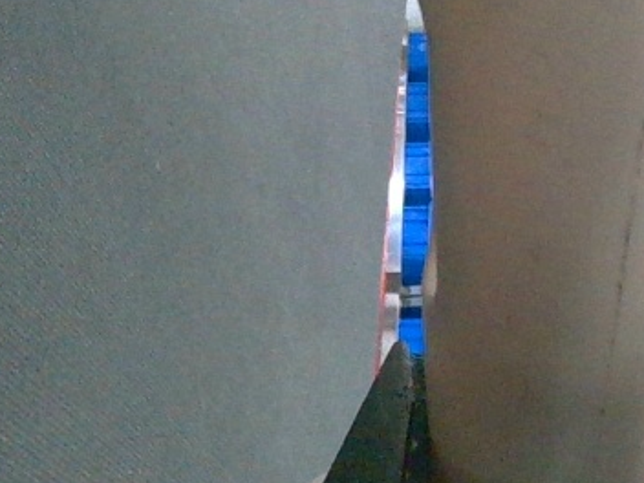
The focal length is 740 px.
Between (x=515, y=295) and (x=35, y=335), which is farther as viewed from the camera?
(x=35, y=335)

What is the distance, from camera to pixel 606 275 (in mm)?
59

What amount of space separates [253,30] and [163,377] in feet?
0.830

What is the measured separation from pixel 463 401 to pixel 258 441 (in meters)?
0.415

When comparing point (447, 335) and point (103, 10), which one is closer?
point (447, 335)

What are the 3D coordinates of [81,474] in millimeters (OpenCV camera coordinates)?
(-86, 84, 290)

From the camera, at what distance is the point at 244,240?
18.00 inches

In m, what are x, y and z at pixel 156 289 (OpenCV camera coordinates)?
(-0.072, 0.021, 0.346)

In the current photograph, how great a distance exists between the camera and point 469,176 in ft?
0.200

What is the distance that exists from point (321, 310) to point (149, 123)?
31.3 centimetres

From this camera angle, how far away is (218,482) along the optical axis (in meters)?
0.407

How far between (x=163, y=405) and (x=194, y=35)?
0.628 feet

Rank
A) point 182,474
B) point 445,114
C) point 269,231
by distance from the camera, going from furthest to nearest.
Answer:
point 269,231, point 182,474, point 445,114

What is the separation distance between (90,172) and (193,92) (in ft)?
0.363

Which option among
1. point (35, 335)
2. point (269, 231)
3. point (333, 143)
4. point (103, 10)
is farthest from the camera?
point (333, 143)

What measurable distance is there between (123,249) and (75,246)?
0.109 feet

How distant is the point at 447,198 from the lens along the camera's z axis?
63 millimetres

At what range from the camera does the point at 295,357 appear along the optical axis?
553 mm

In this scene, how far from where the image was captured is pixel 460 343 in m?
0.068

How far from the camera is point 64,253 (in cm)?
28.3

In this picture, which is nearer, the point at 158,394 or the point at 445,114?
the point at 445,114

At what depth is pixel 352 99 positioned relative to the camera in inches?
30.95

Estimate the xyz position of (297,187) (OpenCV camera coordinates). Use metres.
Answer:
(-0.018, -0.043, 0.580)
